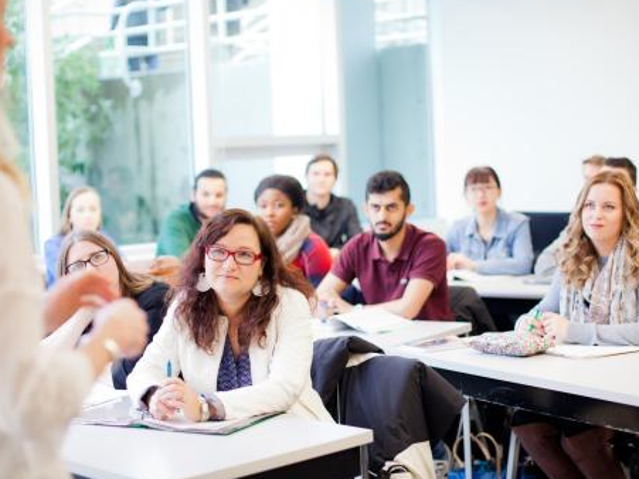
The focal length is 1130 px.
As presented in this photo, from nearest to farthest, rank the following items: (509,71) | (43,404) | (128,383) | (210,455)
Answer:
1. (43,404)
2. (210,455)
3. (128,383)
4. (509,71)

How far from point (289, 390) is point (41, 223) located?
4497 millimetres

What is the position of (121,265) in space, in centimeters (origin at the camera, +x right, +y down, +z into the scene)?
(-68, 9, 387)

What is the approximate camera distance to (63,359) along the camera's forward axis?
156 cm

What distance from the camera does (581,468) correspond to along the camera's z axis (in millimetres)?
3821

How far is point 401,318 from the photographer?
4.69m

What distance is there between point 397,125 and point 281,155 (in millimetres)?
1542

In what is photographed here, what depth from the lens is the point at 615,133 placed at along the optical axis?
8493mm

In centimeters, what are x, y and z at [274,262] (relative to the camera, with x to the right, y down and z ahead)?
(-14, 7, 343)

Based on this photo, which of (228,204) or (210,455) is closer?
(210,455)

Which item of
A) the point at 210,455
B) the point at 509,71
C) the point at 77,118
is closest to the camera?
the point at 210,455

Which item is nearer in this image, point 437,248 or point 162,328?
point 162,328

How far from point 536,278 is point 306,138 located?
10.5 ft

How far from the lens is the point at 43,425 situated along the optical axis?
1512 millimetres

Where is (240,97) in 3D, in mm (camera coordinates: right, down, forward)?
(-593, -1064, 8438)

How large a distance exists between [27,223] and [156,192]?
649cm

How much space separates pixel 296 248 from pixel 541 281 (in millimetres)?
1355

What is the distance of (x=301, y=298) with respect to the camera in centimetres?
340

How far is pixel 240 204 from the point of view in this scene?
850 cm

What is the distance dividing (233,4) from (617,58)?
2905mm

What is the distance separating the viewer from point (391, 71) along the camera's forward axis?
9759 mm

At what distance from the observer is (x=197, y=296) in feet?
11.1

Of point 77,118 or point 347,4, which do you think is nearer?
point 77,118
